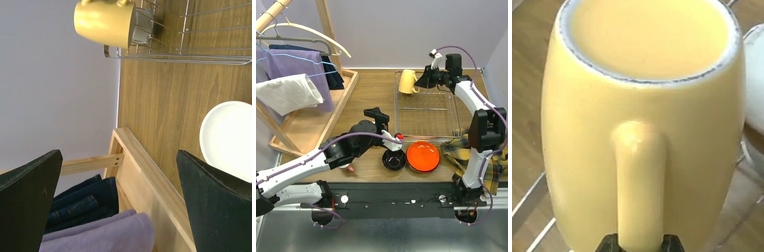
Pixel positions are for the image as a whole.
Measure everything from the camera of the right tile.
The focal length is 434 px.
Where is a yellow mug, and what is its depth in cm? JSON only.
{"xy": [642, 87], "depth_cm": 11.6}
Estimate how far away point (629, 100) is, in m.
0.118
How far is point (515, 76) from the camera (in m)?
0.434
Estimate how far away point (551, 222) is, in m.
0.364
